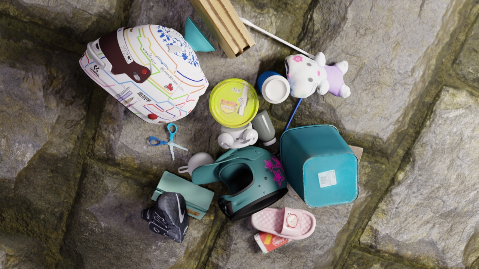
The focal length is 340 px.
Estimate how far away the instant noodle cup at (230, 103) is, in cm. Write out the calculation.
Endpoints: (208, 103), (258, 103)
Physical size ≈ 15.1 cm
Apparent size = 258 − 208 = 50 px
Depth = focal length × physical size / apparent size = 340 × 15.1 / 50 = 102.7 cm
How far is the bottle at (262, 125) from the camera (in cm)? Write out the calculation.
Endpoints: (258, 111), (272, 144)
Physical size ≈ 11.4 cm
Apparent size = √((272 − 258)² + (144 − 111)²) = 36 px
Depth = focal length × physical size / apparent size = 340 × 11.4 / 36 = 107.7 cm
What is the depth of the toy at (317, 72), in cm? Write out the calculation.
Endpoints: (285, 68), (348, 68)
Physical size ≈ 18.6 cm
Apparent size = 348 − 285 = 63 px
Depth = focal length × physical size / apparent size = 340 × 18.6 / 63 = 100.4 cm
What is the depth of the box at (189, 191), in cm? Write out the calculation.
Endpoints: (157, 185), (209, 207)
Physical size ≈ 19.0 cm
Apparent size = √((209 − 157)² + (207 − 185)²) = 56 px
Depth = focal length × physical size / apparent size = 340 × 19.0 / 56 = 115.4 cm
